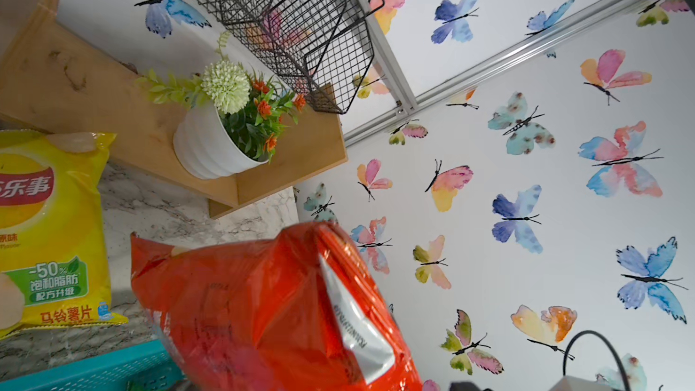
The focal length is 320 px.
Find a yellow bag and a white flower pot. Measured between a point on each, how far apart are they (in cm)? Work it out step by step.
Yellow bag: at (13, 262), depth ≈ 27.6 cm
White flower pot: at (210, 156), depth ≈ 46.4 cm
Gap in the image plane ≈ 16.0 cm
Depth gap = 46.4 - 27.6 = 18.8 cm
Straight-line distance = √(gap in the image plane² + depth gap²) = √(16.0² + 18.8²) = 24.7 cm
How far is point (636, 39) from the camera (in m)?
0.68
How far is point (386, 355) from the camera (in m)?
0.13
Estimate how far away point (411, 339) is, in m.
0.80
